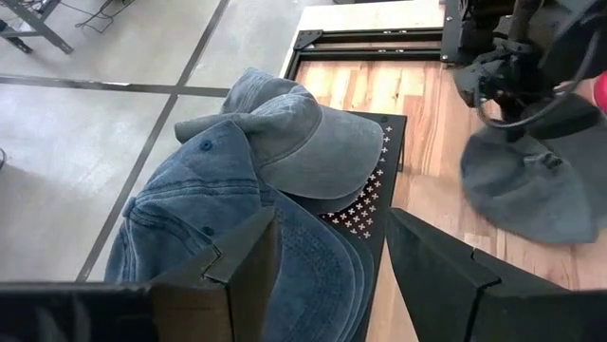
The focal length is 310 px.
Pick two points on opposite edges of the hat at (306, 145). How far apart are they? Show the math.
Physical size ≈ 19.1 cm
Opposite edges: (223, 104), (367, 176)
Size in the image = √((367 - 223)² + (176 - 104)²) = 161 px
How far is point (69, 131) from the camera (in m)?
2.217
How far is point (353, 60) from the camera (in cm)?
68.6
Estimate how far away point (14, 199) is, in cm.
204.6
